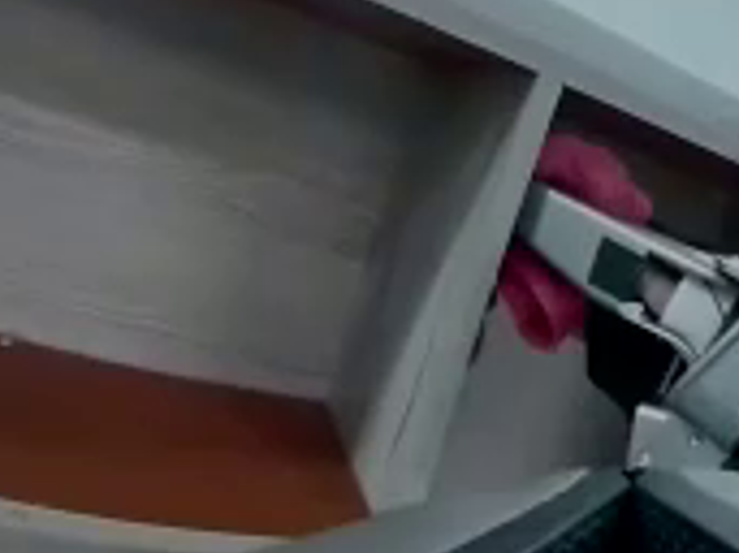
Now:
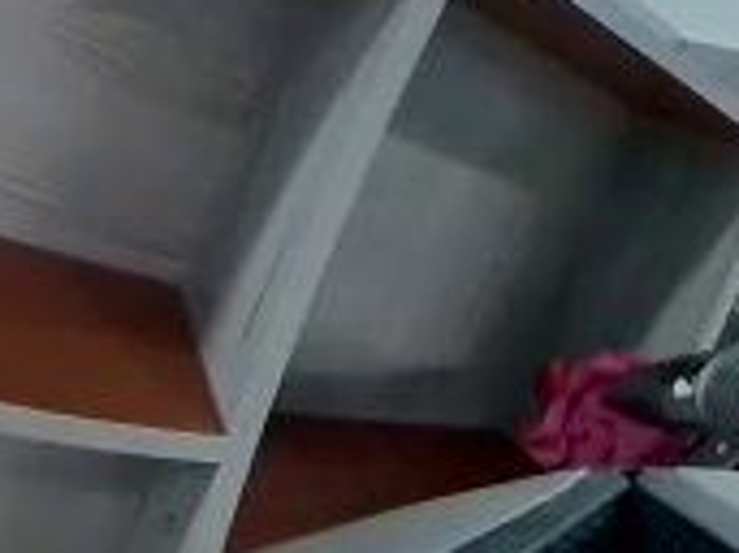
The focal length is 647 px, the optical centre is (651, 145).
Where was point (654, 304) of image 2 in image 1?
out of view
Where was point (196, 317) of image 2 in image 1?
[346, 430]
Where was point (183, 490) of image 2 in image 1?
out of view
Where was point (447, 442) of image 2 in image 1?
hidden
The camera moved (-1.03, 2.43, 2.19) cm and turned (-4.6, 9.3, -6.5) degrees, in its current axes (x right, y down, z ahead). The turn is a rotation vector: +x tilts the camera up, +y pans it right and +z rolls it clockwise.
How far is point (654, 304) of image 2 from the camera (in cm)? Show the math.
Same point in image 1: out of view, so can't triangulate
Depth ≈ 42.9 cm
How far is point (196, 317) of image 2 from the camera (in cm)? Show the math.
Same point in image 1: (346, 430)
Lens distortion: too large to triangulate
Depth ≈ 25.9 cm
